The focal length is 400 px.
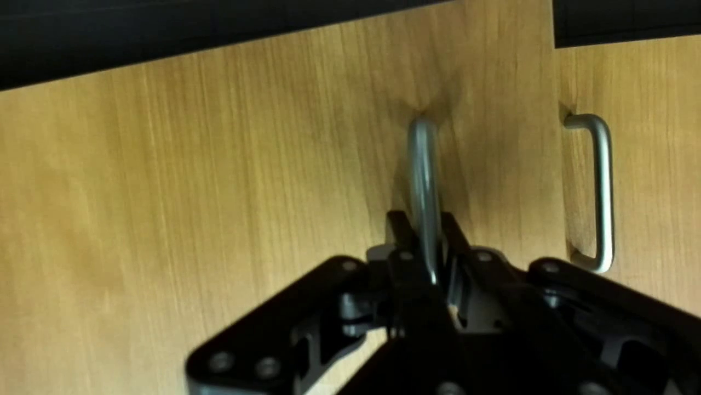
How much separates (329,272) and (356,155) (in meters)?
0.089

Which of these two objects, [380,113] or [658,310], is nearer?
[658,310]

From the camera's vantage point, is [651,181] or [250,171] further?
[651,181]

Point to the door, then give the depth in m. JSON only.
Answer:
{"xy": [219, 191], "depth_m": 0.208}

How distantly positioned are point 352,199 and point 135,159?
118 mm

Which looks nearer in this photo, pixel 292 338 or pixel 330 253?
pixel 292 338

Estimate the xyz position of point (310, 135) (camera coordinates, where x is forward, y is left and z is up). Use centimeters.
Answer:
(19.6, 2.0, 3.1)

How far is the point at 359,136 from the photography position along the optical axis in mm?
193

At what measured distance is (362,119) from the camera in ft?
0.628

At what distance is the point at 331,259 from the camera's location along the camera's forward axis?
123 mm

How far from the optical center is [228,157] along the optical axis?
20.4 cm

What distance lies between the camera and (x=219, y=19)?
0.576 m

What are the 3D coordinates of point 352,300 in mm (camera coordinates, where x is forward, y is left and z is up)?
(117, 0, -30)

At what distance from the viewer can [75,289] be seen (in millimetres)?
229

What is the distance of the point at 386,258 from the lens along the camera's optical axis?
137 millimetres

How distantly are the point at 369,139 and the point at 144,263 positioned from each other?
0.142m

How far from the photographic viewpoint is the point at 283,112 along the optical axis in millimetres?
196

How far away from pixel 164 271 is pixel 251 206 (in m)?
0.064
